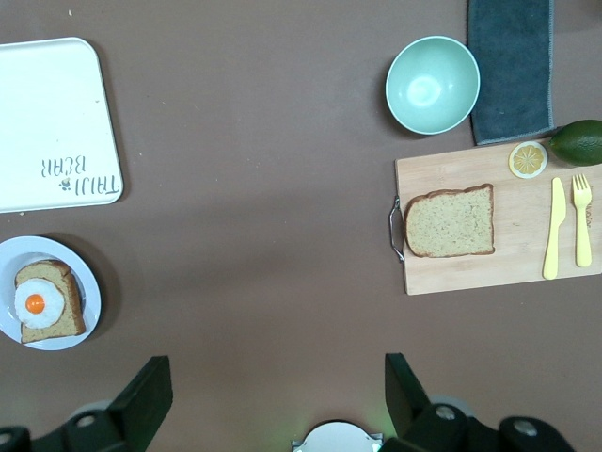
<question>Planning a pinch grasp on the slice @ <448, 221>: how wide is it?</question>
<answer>0.140 m, roughly.</answer>
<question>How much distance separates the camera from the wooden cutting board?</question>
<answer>It's roughly 0.589 m from the lens.</answer>
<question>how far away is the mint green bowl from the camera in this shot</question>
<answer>0.554 m or so.</answer>
